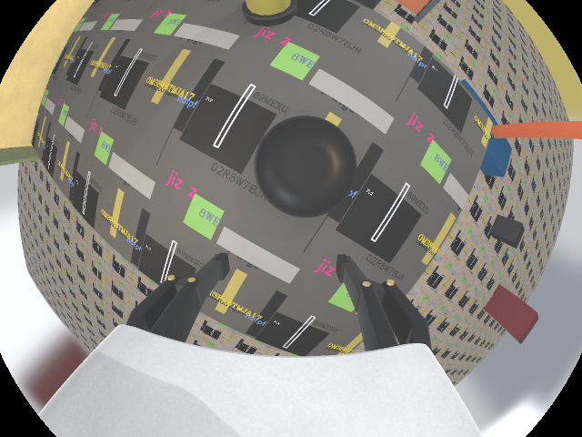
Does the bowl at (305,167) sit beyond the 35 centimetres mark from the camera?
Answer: No
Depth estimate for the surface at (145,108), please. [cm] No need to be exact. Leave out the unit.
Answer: 24
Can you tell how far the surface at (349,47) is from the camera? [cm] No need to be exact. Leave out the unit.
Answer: 22
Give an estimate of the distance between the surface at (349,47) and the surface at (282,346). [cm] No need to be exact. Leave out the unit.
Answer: 56
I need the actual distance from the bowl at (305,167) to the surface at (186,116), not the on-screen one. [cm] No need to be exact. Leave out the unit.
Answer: 20
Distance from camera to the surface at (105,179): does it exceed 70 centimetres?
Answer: No
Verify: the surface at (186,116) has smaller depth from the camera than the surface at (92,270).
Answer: Yes
